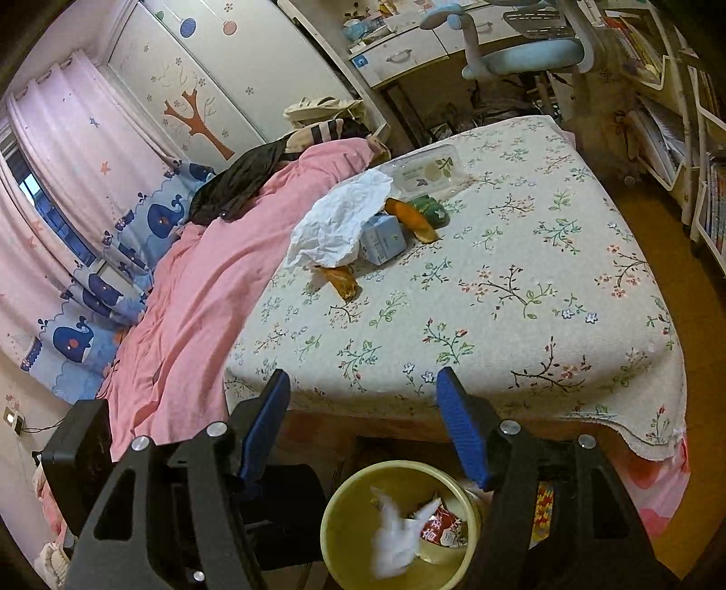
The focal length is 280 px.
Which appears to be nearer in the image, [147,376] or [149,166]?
[147,376]

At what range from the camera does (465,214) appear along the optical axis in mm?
292

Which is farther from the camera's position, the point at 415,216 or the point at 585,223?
the point at 415,216

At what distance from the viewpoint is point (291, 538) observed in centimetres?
29.6

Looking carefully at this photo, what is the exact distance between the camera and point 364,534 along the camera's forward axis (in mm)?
348

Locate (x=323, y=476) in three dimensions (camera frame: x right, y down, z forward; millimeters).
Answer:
(-76, 333, 468)

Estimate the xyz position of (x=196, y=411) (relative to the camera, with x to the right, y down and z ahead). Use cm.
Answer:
(-24.1, 15.4, 33.3)

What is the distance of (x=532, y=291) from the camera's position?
0.590 feet

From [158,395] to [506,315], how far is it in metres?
0.51

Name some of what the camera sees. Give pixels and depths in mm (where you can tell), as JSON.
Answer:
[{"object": "pink duvet", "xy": [195, 295], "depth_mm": 477}, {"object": "floral cover", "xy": [499, 318], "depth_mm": 184}, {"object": "small blue box", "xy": [384, 238], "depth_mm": 294}, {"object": "clear plastic container", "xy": [422, 173]}, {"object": "bin", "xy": [336, 513], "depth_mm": 319}]

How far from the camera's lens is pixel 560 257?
0.589 ft

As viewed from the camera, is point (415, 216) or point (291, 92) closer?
point (415, 216)

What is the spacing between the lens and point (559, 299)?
0.16 metres

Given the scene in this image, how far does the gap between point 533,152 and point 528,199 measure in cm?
13.0

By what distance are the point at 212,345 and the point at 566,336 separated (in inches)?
17.38

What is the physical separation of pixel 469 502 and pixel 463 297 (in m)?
0.23

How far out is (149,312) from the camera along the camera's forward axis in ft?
3.21

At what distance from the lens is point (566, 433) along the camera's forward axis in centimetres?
23.3
